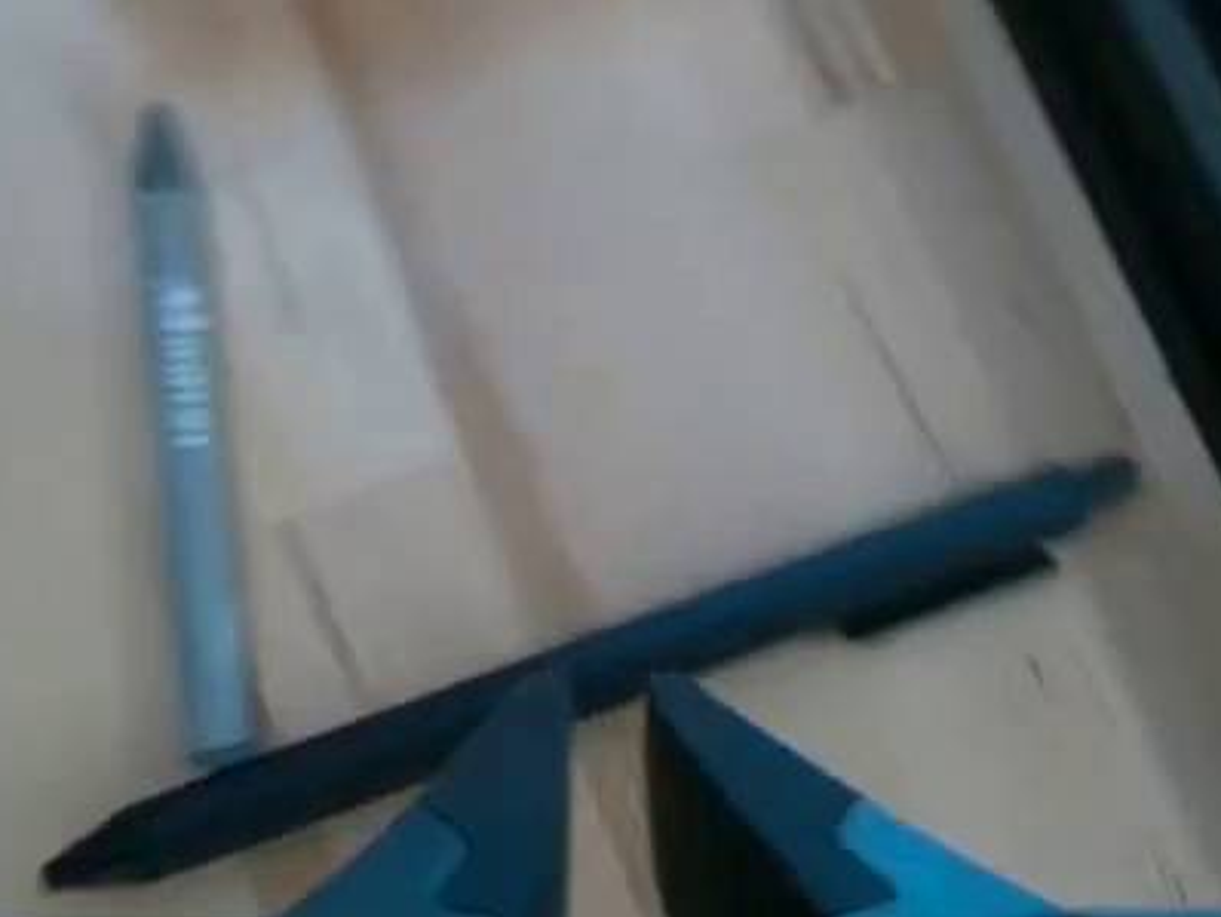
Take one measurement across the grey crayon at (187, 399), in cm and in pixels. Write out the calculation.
True size ≈ 9.1 cm
Opposite edges: (158, 108), (224, 764)
Apparent size = sqrt((224 - 158)^2 + (764 - 108)^2) = 659 px
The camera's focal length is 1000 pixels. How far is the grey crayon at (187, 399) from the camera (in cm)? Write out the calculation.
Depth = focal length * true size / apparent size = 1000 * 9.1 / 659 = 13.8 cm
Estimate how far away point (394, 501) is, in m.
0.132
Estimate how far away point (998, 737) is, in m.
0.130
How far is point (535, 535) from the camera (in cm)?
13.2
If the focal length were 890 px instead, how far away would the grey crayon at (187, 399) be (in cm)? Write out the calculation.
Depth = focal length * true size / apparent size = 890 * 9.1 / 659 = 12.3 cm
